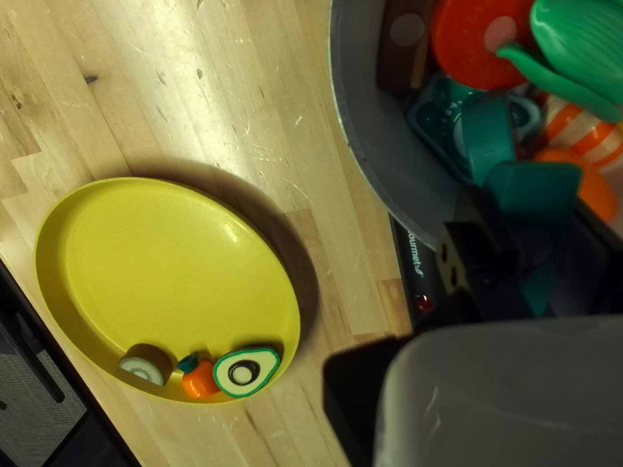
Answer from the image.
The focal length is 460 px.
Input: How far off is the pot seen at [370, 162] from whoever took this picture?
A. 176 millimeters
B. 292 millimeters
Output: A
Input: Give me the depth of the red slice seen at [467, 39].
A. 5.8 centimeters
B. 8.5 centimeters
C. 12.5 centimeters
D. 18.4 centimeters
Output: D
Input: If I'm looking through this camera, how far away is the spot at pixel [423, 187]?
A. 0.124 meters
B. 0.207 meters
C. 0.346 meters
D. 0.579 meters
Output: B
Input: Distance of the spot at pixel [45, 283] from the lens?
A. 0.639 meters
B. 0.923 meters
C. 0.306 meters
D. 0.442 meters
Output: D
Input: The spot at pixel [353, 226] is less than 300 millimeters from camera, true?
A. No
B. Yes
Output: A
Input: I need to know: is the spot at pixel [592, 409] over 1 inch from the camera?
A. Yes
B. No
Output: A
